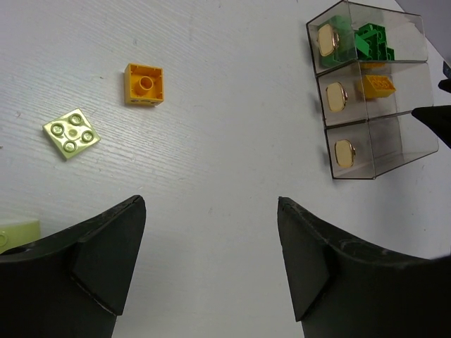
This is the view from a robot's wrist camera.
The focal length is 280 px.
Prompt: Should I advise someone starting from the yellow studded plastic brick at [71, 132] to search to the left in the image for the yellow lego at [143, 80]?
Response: No.

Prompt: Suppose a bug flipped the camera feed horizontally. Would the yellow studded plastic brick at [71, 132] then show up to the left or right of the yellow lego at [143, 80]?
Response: Right.

